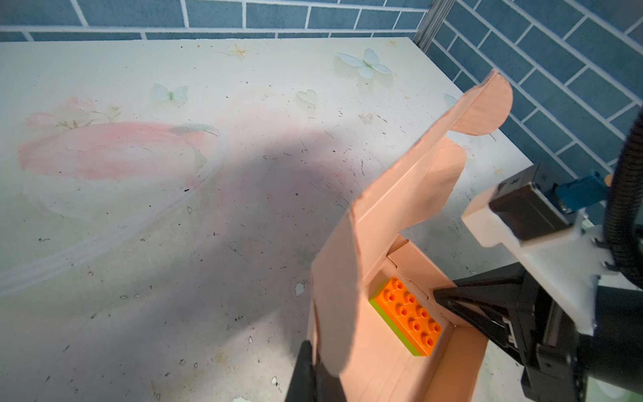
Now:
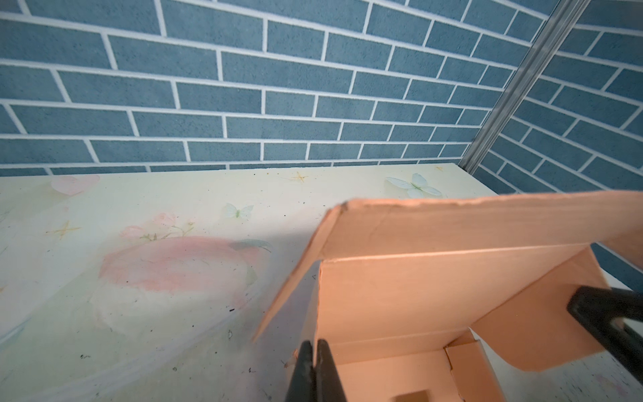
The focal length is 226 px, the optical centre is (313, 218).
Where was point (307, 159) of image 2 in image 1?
[246, 27]
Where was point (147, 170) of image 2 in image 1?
[27, 38]
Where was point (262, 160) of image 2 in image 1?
[188, 27]
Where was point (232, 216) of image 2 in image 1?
[164, 98]
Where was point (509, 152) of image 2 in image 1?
[462, 23]
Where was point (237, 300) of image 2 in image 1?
[190, 181]
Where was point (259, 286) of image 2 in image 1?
[210, 168]
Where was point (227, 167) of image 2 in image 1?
[143, 36]
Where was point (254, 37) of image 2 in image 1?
out of view
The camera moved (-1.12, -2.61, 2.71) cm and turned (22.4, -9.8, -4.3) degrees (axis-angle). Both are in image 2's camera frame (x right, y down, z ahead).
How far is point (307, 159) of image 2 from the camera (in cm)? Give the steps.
Same point in image 1: (246, 27)
Lens distortion: small, but non-square pixels can throw off triangulation
Estimated depth ≈ 47.2 cm
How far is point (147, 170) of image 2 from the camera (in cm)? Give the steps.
Same point in image 1: (27, 38)
Lens distortion: small, but non-square pixels can throw off triangulation
Estimated depth ≈ 38.1 cm
